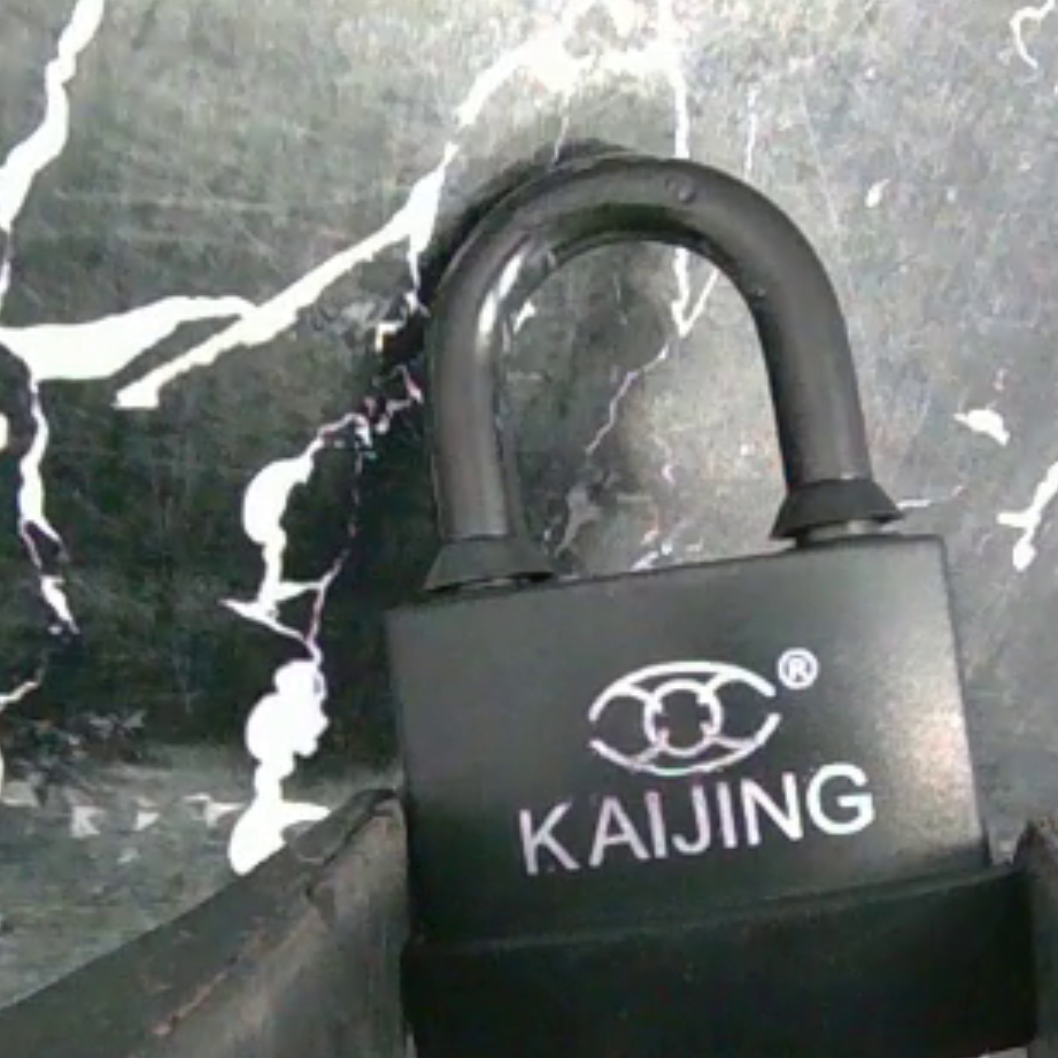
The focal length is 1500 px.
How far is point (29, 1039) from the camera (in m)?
0.09
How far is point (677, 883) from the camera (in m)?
0.13
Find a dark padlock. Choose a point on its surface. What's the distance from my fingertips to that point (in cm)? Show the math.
Where the fingertips would meet: at (714, 840), depth ≈ 14.9 cm
Dark padlock: at (708, 890), depth ≈ 13.2 cm
Ahead = object depth − fingertip depth = 13.2 − 14.9 = -1.7 cm
Right of the fingertips ≈ 0.0 cm
Down from the fingertips ≈ 0.3 cm
Straight-line distance = √(ahead² + right² + down²) = √((-1.7)² + 0.0² + 0.3²) = 1.7 cm
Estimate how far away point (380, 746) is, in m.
0.17
